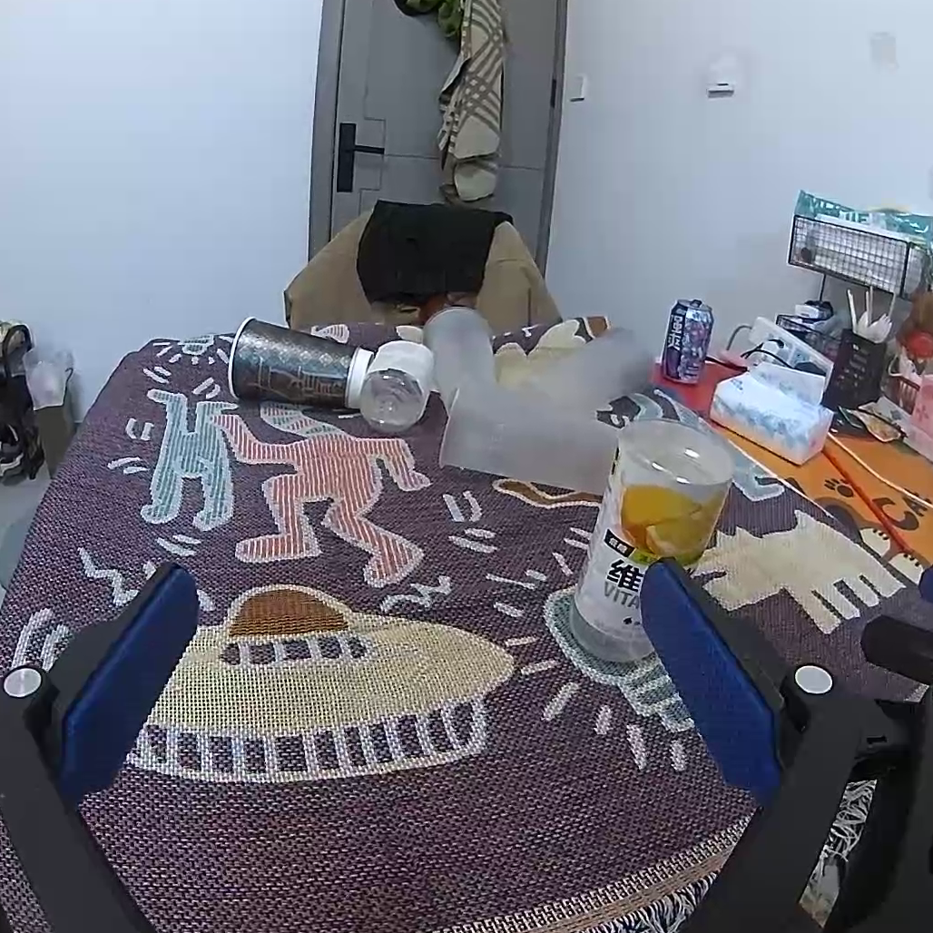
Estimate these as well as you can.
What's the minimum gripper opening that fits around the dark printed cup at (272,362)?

About 72 mm.

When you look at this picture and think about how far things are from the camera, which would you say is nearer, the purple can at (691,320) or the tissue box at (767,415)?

The tissue box.

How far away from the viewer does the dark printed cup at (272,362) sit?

About 540 mm.

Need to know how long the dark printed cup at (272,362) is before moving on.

About 135 mm.

